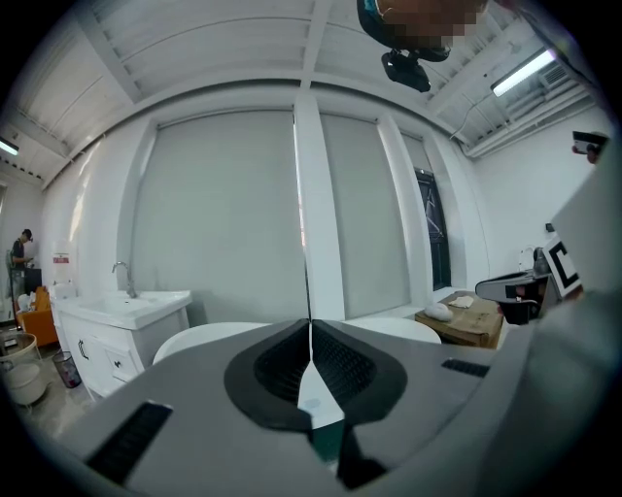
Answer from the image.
1. Is the point at (x=327, y=217) farther from the camera than the point at (x=437, y=226), or is it the other way around?
the point at (x=437, y=226)
2. How much distance separates the camera from the point at (x=263, y=155)?
around 110.6 centimeters
3. Tell me how far into the scene the point at (x=292, y=141) sits, measured from the camera.
around 117.0 centimeters
4. I need to know if the point at (x=429, y=270) is closer than 200 centimeters to the camera. Return a boolean.
true
